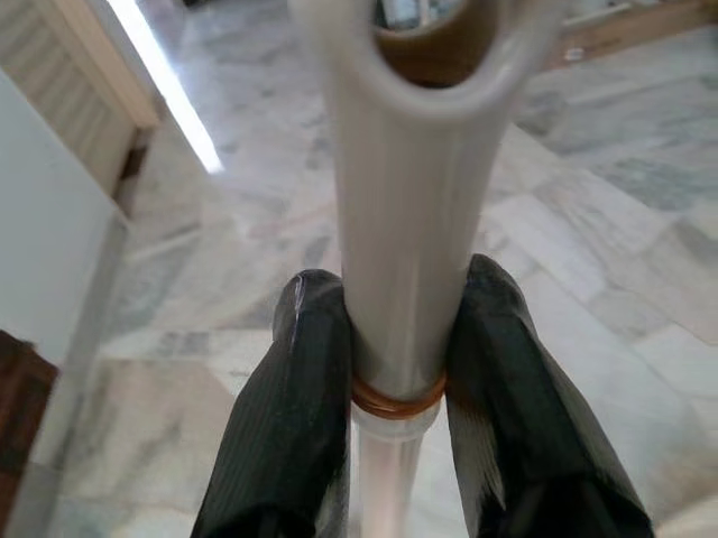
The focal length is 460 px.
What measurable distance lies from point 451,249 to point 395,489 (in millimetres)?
96

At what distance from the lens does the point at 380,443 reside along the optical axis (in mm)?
105

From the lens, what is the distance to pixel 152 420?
959mm

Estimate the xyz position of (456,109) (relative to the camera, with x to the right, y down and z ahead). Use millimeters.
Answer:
(16, -28, 82)

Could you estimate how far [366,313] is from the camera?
0.076 m

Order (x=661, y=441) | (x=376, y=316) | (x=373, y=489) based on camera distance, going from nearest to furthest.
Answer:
(x=376, y=316) < (x=373, y=489) < (x=661, y=441)

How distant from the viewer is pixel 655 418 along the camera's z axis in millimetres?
795

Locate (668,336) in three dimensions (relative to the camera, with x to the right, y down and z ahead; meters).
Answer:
(0.569, 0.132, 0.859)

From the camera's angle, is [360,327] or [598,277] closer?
[360,327]

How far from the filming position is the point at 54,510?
34.29 inches

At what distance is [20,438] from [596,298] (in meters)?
1.146

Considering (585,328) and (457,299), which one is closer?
(457,299)

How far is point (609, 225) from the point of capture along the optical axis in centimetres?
105.1

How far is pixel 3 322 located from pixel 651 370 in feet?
4.024

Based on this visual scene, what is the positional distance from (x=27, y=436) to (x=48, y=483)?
0.102m

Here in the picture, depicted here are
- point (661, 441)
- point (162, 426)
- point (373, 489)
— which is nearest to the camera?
point (373, 489)

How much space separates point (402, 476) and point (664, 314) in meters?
0.945

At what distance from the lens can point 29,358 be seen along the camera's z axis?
0.922 metres

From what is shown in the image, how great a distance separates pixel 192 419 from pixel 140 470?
127 mm

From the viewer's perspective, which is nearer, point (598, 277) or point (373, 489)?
point (373, 489)

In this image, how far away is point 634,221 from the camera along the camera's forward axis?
3.422 feet

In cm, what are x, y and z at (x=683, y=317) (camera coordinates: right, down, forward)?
(60.9, 9.8, 87.4)

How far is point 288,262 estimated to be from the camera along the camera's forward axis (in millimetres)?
1201
